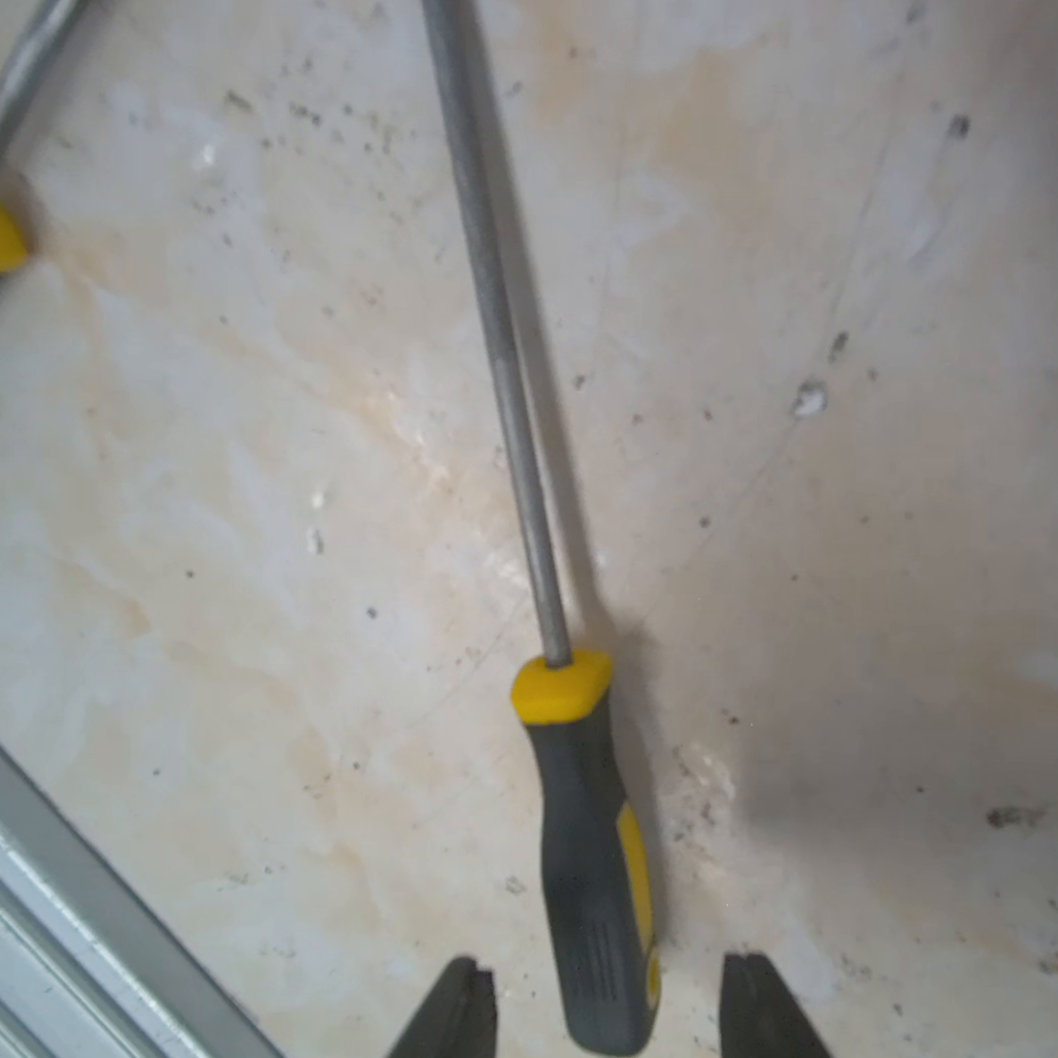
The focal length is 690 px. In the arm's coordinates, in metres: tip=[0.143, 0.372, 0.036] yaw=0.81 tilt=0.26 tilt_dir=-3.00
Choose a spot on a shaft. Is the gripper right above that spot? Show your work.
Shaft: pixel (456, 61)
Spot straight below the gripper: (627, 910)
Offset right in the picture ≈ -0.024 m
Offset up in the picture ≈ 0.105 m
Picture right, in the arm's axes = (cos(yaw), sin(yaw)) = (cos(0.81), sin(0.81)) = (0.689, 0.724)
Picture up, in the arm's axes = (-sin(yaw), cos(yaw)) = (-0.724, 0.689)
Move = offset right × picture right + offset up × picture up = -0.024 × (0.689, 0.724) + 0.105 × (-0.724, 0.689) = (-0.093, 0.055) m
New position = tip + move = (0.143, 0.372) + (-0.093, 0.055) = (0.050, 0.427) m
Distance to move = √((-0.093)² + 0.055²) = 0.108 m
Lined up (within 0.02 m)? 0.108 ≥ 0.02, so no
